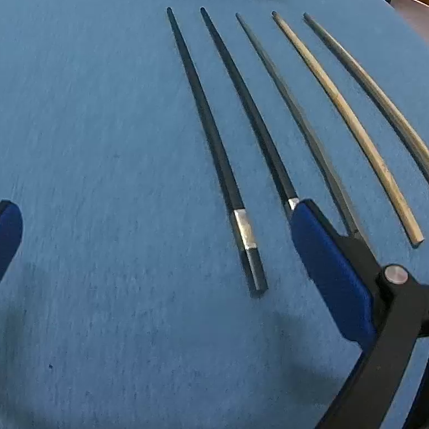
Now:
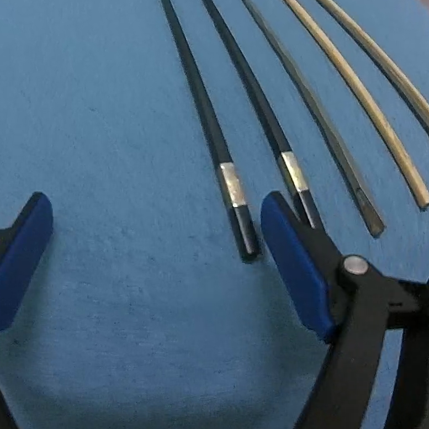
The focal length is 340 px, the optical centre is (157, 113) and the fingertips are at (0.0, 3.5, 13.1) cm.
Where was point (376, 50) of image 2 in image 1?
[378, 92]
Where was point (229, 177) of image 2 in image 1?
[242, 222]
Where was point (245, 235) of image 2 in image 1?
[255, 274]
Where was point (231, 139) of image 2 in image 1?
[242, 186]
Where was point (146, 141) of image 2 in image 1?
[160, 184]
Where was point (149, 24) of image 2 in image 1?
[164, 68]
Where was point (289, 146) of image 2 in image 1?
[294, 191]
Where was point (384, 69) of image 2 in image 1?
[384, 111]
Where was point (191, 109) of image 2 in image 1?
[206, 156]
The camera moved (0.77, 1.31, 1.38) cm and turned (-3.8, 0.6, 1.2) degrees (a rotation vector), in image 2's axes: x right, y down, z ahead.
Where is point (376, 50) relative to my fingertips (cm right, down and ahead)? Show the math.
Same point in image 1: (378, 92)
Lens distortion: too large to triangulate
Depth ≈ 21.3 cm
Right of the camera ≈ 16.4 cm
Down from the camera ≈ -4.7 cm
Offset = (right, down, depth) − fingertips = (16.4, -4.7, 21.3) − (0.0, 3.5, 13.1) = (16.4, -8.2, 8.2) cm
Between the fingers? no
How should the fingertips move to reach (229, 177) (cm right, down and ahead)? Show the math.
Same point in image 1: (242, 222)
Lens distortion: too large to triangulate
Depth ≈ 14.0 cm
Right of the camera = (x − centre x) × depth ÷ focal length = (229 − 157) × 14.0 ÷ 340 = 3.0 cm
Down from the camera = (y − centre y) × depth ÷ focal length = (177 − 113) × 14.0 ÷ 340 = 2.6 cm
Offset = (right, down, depth) − fingertips = (3.0, 2.6, 14.0) − (0.0, 3.5, 13.1) = (3.0, -0.9, 0.9) cm
Between the fingers? maybe
